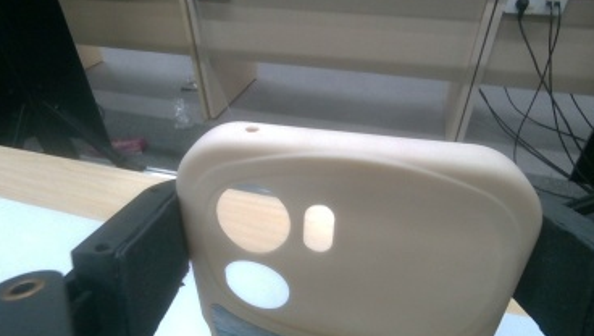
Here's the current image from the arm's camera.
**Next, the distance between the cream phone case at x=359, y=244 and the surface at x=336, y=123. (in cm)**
171.3 centimetres.

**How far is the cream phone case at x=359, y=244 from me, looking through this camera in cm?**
7.7 centimetres.

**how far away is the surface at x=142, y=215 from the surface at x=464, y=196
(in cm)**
6.7 centimetres.

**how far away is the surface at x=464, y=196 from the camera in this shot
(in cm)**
6.8 centimetres.

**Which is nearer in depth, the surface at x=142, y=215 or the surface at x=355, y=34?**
The surface at x=142, y=215.

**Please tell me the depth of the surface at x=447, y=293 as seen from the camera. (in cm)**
7.7 centimetres.

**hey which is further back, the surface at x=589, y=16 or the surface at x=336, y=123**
The surface at x=336, y=123.

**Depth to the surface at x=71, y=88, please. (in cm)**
127.9 centimetres.

